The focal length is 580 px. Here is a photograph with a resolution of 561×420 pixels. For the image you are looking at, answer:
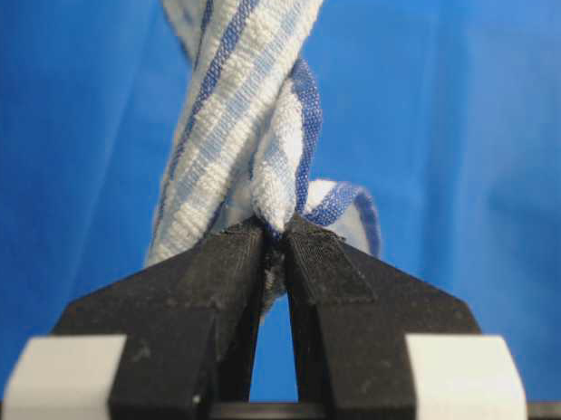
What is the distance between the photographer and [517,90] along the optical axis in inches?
21.76

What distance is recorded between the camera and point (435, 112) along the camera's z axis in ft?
1.758

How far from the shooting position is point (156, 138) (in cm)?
50.2

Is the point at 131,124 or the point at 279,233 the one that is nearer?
the point at 279,233

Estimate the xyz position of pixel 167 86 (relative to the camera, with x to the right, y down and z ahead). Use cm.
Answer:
(-10.3, -11.2, 52.0)

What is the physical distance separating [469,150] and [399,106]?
0.248 ft

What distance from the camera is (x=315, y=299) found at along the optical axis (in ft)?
0.316

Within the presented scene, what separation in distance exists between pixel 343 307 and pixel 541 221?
471mm

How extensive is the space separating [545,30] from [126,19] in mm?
413

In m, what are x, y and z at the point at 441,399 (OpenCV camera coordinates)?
(0.020, 0.023, 0.071)

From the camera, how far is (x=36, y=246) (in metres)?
0.457

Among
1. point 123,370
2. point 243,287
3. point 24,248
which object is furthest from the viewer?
point 24,248

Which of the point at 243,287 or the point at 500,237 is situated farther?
the point at 500,237

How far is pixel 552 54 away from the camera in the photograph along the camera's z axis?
570 mm

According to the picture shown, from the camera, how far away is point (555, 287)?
49.0 centimetres

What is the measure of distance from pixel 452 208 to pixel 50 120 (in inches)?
14.13

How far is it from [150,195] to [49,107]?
124 mm

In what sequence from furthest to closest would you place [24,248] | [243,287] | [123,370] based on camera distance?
[24,248], [243,287], [123,370]

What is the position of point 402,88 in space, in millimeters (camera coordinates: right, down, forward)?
(115, -114, 542)

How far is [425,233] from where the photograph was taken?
49.4 centimetres

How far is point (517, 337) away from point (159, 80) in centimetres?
37.9

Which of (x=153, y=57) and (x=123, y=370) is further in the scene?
(x=153, y=57)

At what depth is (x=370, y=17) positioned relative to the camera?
1.853 ft
